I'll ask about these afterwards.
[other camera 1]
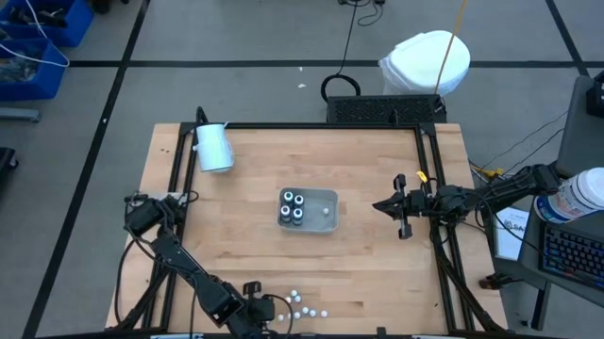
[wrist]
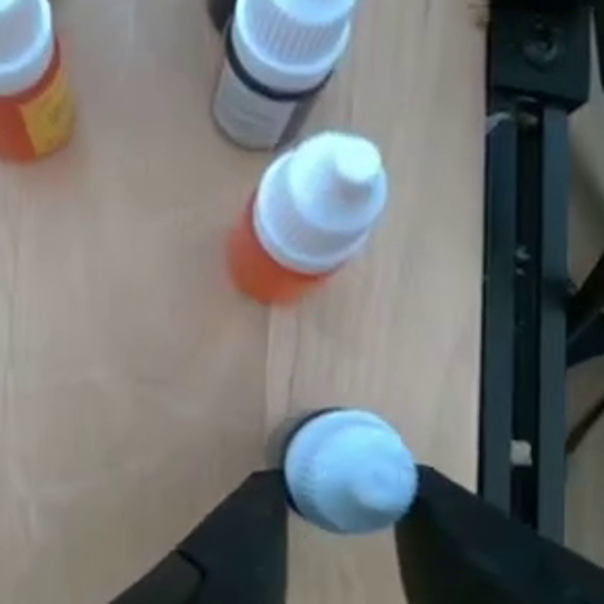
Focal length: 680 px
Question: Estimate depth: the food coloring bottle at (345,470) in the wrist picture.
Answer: 90 mm

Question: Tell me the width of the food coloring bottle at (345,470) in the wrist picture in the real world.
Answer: 19 mm

